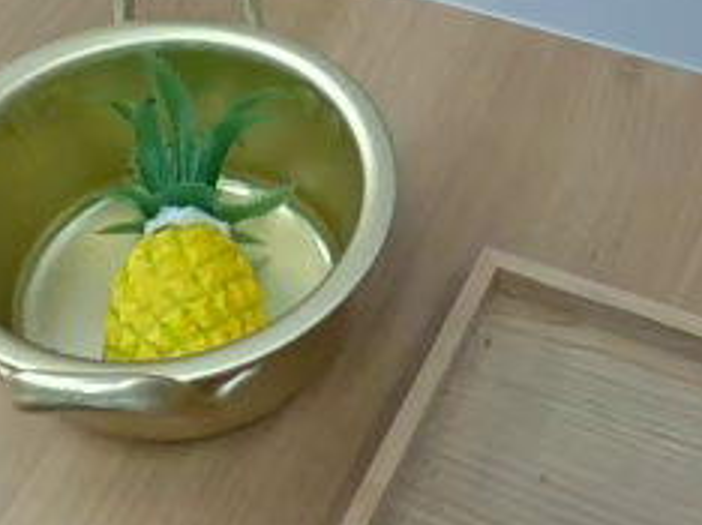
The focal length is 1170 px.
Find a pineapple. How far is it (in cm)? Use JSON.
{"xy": [184, 298], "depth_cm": 38.4}
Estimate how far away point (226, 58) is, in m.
0.430
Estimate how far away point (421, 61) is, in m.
0.523
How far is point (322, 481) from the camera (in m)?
0.413
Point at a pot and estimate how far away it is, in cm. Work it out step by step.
Location: (10, 259)
Opposite edges: (21, 62), (310, 374)
Span in pixels = sqrt((310 - 21)^2 + (374 - 62)^2) = 425 px
Real span ≈ 15.9 cm
Depth = focal length * real span / span in pixels = 1170 * 15.9 / 425 = 43.8 cm
